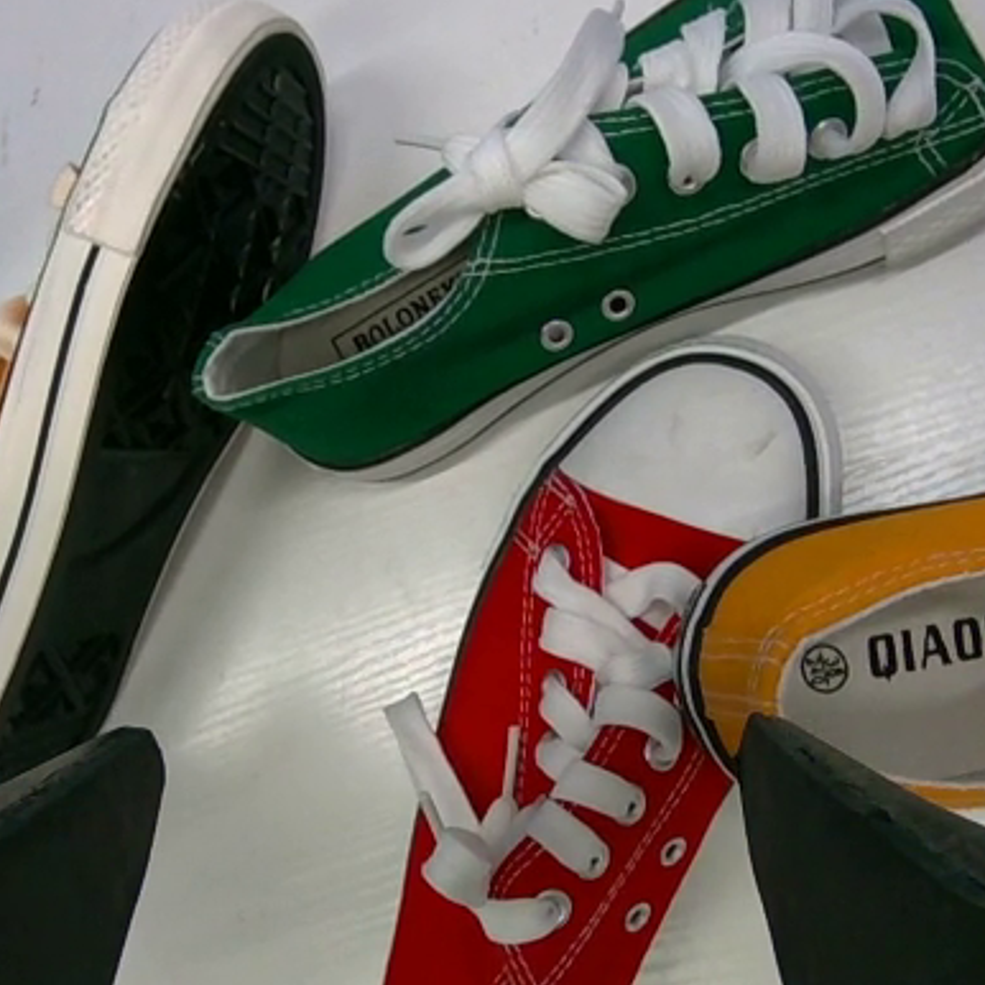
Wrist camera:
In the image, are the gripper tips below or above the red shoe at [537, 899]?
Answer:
Above
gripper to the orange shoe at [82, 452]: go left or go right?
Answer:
Left
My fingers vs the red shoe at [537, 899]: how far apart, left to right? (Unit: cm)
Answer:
Right 1.8 cm
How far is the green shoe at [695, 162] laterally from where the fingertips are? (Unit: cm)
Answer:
Right 5.3 cm
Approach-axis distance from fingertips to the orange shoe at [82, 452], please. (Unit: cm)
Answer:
11.5 cm
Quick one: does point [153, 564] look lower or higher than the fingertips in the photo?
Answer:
Higher
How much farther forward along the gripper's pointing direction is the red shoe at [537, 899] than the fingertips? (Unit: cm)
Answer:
1.6 cm
